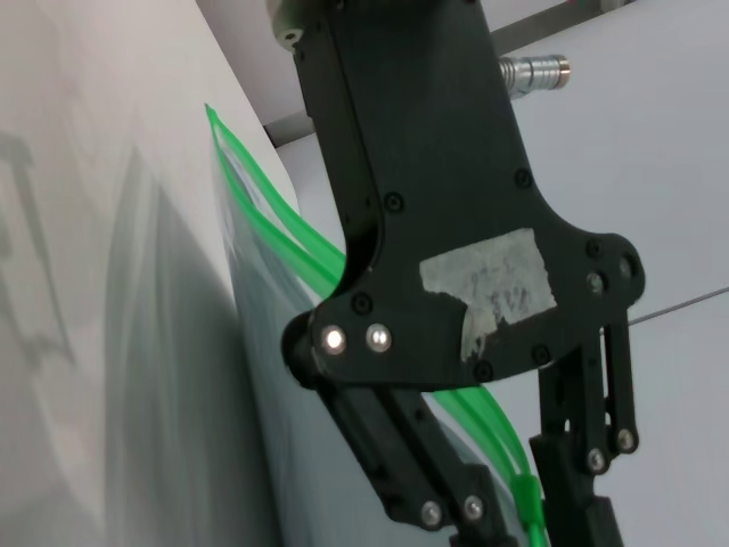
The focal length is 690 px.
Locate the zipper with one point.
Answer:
[297,229]

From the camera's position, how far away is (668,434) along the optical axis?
50.7 cm

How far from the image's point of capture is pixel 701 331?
0.54 m
